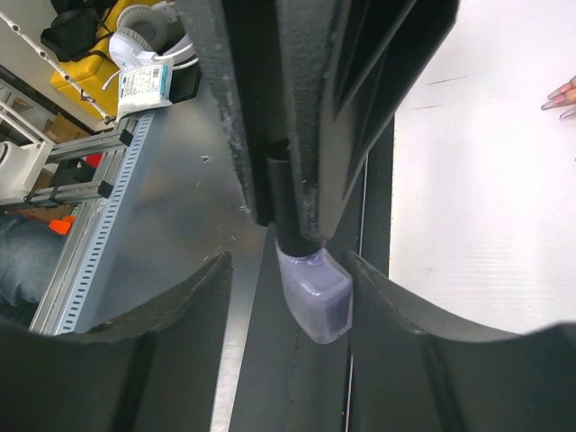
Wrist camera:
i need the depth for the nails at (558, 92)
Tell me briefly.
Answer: Roughly 39.1 centimetres from the viewpoint.
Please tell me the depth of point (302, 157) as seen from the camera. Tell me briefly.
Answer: 8.6 centimetres or so.
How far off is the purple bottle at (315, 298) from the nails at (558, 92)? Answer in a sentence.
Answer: I get 43.8 centimetres.
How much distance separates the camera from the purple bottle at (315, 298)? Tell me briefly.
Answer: Looks like 11.4 centimetres.
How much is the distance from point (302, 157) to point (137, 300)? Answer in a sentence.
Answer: It comes to 52.9 centimetres.
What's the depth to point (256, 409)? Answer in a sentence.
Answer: I'd estimate 38.6 centimetres.
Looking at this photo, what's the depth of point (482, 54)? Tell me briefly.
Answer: About 46.2 centimetres.
